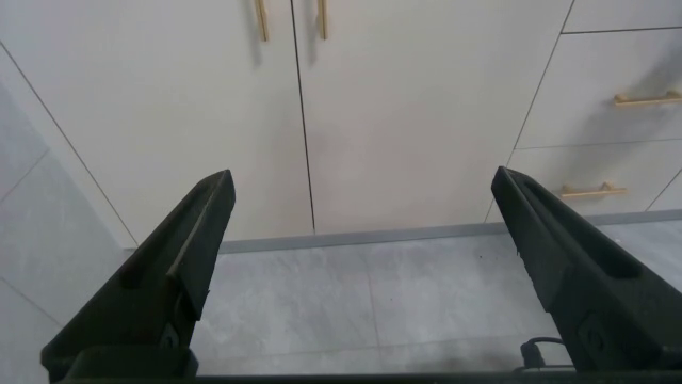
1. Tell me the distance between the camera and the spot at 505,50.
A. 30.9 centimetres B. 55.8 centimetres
B. 55.8 centimetres
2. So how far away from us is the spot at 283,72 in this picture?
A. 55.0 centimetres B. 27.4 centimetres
A. 55.0 centimetres
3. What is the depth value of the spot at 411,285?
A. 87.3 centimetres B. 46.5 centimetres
A. 87.3 centimetres
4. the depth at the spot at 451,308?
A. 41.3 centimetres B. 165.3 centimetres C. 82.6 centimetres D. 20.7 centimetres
C. 82.6 centimetres
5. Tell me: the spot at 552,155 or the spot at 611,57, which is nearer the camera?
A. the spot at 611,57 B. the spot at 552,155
A. the spot at 611,57
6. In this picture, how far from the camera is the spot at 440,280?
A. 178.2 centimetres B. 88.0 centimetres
B. 88.0 centimetres
